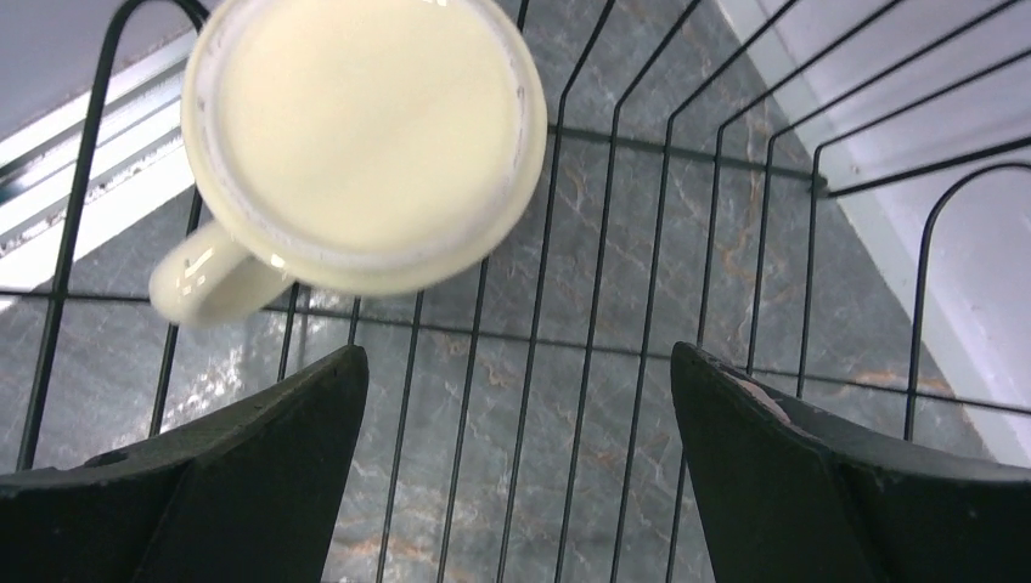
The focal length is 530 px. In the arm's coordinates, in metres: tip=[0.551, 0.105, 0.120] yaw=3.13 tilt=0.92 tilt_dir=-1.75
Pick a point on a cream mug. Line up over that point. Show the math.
Cream mug: pixel (366, 115)
Where the gripper would land: (473, 338)
Gap right in the image ≈ -0.042 m
Gap up in the image ≈ 0.066 m
Image right, in the arm's axes = (cos(yaw), sin(yaw)) = (cos(3.13), sin(3.13)) = (-1.000, 0.012)
Image up, in the arm's axes = (-sin(yaw), cos(yaw)) = (-0.012, -1.000)
Move = gap right · image right + gap up · image up = -0.042 · (-1.000, 0.012) + 0.066 · (-0.012, -1.000) = (0.041, -0.067) m
Target = tip + move = (0.551, 0.105) + (0.041, -0.067) = (0.592, 0.038) m
Distance to move = √(0.041² + (-0.067)²) = 0.079 m
Lined up before moving (within 0.02 m)? 0.079 ≥ 0.02, so no
